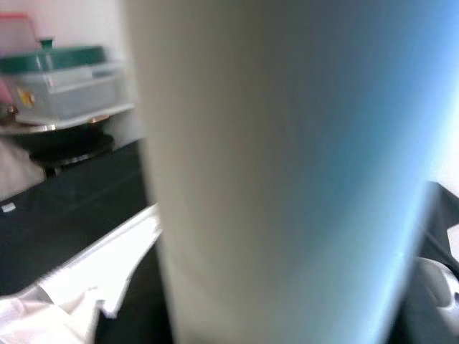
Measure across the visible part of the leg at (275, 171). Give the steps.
Actual size ≈ 5.7 cm
Endpoints: (148, 171), (427, 171)
Apparent size = 427 − 148 = 279 px
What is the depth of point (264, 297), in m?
0.063
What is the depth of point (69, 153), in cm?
83.0
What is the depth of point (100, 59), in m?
0.831
